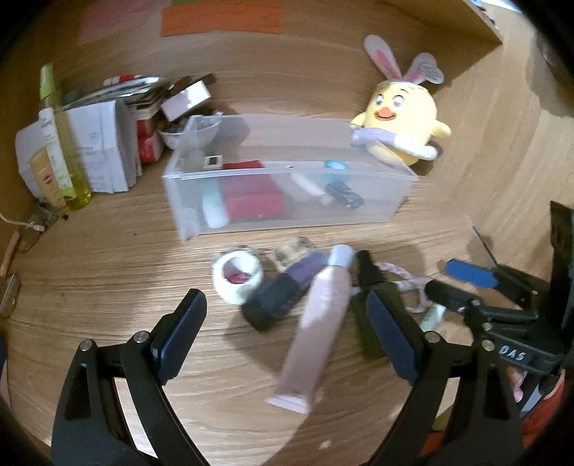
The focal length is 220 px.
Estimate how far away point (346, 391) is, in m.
0.126
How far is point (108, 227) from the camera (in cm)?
20.0
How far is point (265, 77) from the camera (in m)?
0.330
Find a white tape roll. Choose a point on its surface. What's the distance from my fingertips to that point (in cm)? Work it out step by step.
Where the fingertips would meet: pixel (286, 289), depth ≈ 13.1 cm
White tape roll: pixel (246, 262), depth ≈ 17.0 cm
Forward = object depth − fingertip depth = 17.0 − 13.1 = 3.9 cm
Right of the fingertips ≈ -3.2 cm
Down from the fingertips ≈ -1.0 cm
Straight-line distance = √(forward² + right² + down²) = √(3.9² + (-3.2)² + (-1.0)²) = 5.1 cm
